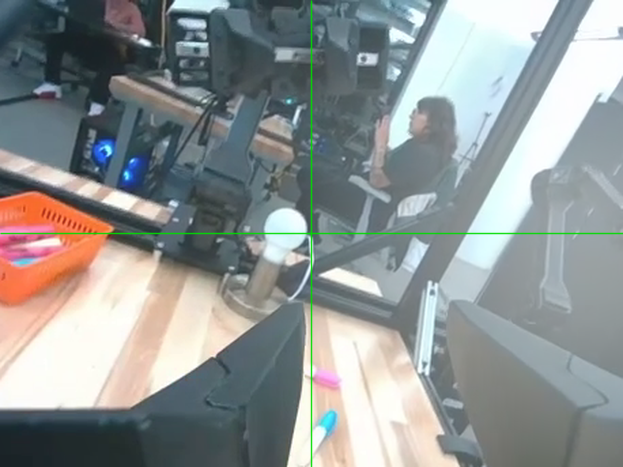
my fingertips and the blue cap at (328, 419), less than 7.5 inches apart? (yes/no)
No.
